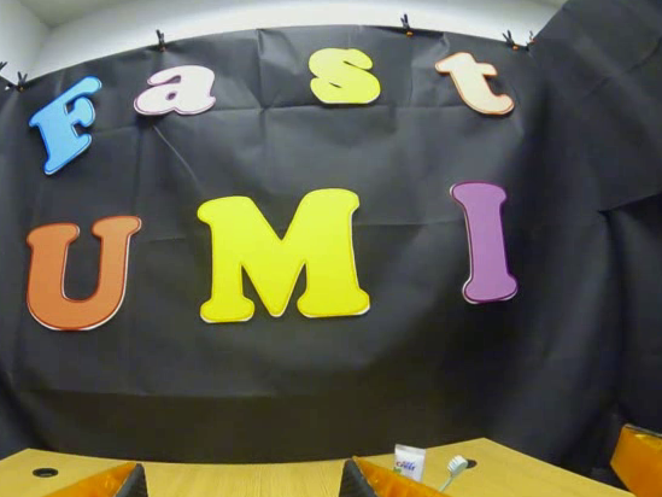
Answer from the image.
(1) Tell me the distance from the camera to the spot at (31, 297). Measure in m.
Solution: 0.498 metres
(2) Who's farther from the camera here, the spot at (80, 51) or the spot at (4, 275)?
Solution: the spot at (80, 51)
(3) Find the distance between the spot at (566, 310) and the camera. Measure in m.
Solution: 0.588 metres
